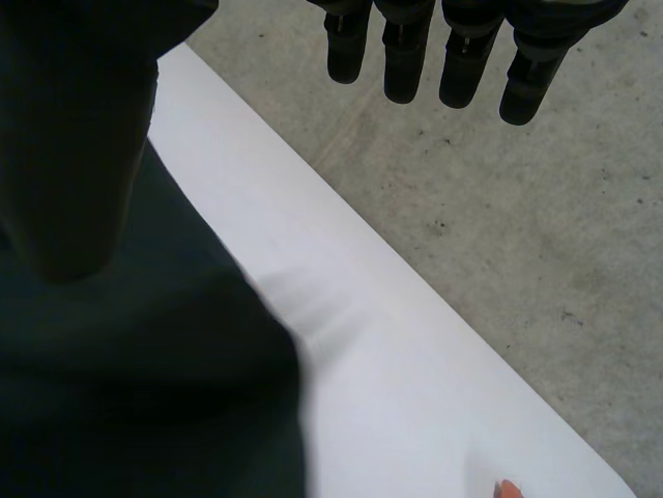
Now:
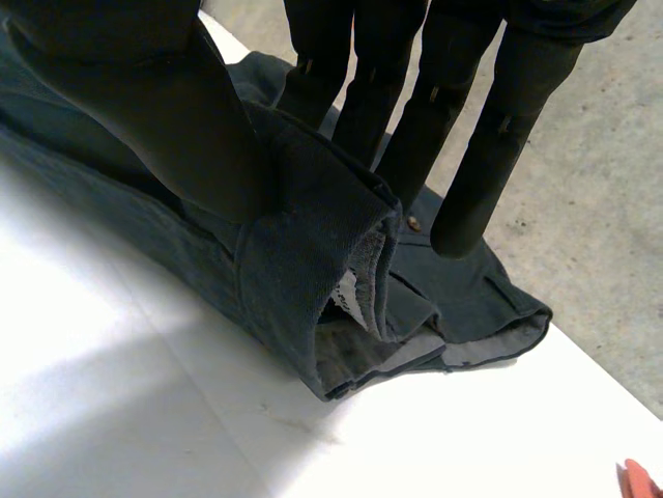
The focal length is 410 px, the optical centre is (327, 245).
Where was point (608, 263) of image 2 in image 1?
[519, 266]
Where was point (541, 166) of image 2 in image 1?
[460, 167]
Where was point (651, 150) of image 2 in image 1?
[561, 157]
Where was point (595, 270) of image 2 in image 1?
[507, 273]
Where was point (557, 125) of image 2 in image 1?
[476, 125]
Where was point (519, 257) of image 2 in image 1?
[438, 258]
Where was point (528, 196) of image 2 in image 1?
[447, 197]
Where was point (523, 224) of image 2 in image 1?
[442, 225]
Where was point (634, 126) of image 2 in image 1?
[547, 131]
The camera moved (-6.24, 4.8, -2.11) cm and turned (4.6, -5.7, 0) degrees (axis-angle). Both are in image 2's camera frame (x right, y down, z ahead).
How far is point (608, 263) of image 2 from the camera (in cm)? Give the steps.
In image 1: (519, 266)
Lens distortion: small
Without the rotation = (519, 266) rotated by (-4.6, 5.7, 0) degrees = (573, 301)
Parallax in y = 301 − 263 = 38 px
Pixels from centre = 301 − 245 = 56 px
Depth = (focal length × move down − pixels from centre × move ahead) ÷ parallax = (410 × 4.8 − 56 × (-2.11)) ÷ 38 = (1968 − (-118.16)) ÷ 38 = 2086.16 ÷ 38 = 54.9 cm
